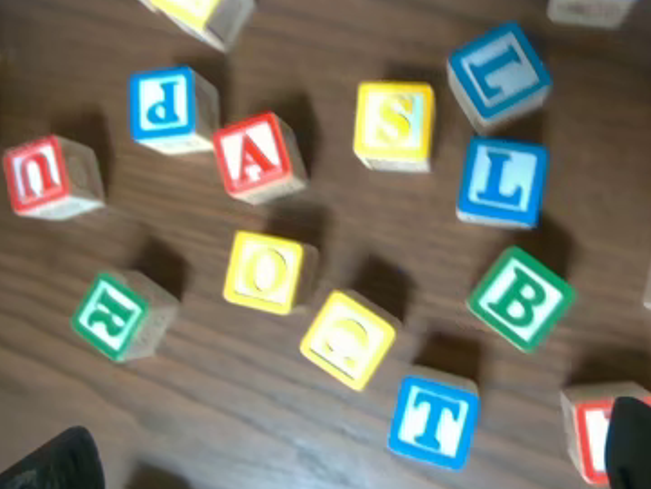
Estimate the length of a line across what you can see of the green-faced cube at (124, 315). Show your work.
Actual size ~ 3.9 cm
Opposite edges: (87, 293), (161, 338)
Size in the image = sqrt((161 - 87)**2 + (338 - 293)**2) = 87 px
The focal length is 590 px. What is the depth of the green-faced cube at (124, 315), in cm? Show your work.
Depth = focal length * actual size / size in the image = 590 * 3.9 / 87 = 26.4 cm
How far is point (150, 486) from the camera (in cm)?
28.1
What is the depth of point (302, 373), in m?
0.268
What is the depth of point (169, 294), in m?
0.282
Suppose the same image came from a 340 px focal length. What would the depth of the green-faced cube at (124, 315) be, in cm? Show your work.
Depth = focal length * actual size / size in the image = 340 * 3.9 / 87 = 15.2 cm
